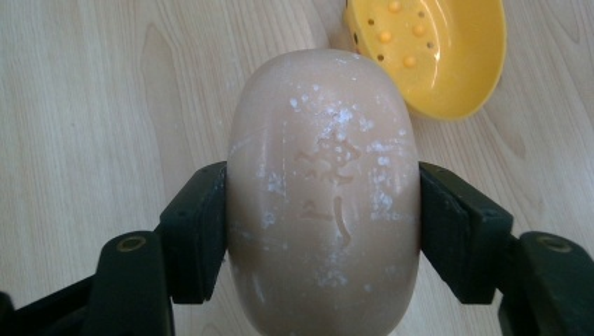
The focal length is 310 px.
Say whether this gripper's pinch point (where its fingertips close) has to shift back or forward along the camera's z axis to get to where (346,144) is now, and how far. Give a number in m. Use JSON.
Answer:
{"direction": "back", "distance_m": 0.034}

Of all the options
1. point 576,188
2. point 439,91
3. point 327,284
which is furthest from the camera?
point 576,188

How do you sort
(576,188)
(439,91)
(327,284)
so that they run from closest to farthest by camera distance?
(327,284) → (439,91) → (576,188)

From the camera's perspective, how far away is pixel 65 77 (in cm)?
20.7

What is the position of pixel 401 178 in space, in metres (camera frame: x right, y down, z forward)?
(0.028, 0.003, 0.082)

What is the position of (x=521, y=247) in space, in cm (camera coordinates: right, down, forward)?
(4.8, 1.7, 6.4)

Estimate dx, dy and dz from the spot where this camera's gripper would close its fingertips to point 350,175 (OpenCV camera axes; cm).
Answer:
(0.5, -0.5, -3.5)

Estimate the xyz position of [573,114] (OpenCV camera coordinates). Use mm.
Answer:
(187, -36, 204)

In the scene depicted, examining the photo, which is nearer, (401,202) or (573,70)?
(401,202)

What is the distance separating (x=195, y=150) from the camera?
20.0 cm

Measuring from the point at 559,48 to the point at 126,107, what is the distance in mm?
300

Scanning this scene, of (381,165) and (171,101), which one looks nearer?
(381,165)

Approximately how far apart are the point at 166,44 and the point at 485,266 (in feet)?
0.73

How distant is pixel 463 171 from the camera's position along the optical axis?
0.20 metres

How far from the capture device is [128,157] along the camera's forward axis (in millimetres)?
200

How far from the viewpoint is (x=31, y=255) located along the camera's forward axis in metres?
0.19

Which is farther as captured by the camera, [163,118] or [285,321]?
[163,118]

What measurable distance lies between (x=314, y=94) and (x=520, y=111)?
0.19m

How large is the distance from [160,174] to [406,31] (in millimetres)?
180

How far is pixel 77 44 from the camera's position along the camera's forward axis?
21.0 cm

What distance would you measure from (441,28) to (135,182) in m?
0.22

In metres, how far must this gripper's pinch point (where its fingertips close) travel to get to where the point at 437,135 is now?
0.13

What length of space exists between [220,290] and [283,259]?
0.437 ft

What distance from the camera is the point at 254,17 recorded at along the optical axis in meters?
0.21

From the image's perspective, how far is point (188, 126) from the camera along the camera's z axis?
7.96 inches

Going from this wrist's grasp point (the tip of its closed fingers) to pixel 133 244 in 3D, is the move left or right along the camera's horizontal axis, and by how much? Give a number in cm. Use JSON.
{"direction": "left", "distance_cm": 4.4}

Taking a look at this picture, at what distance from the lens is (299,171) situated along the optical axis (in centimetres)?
7.7
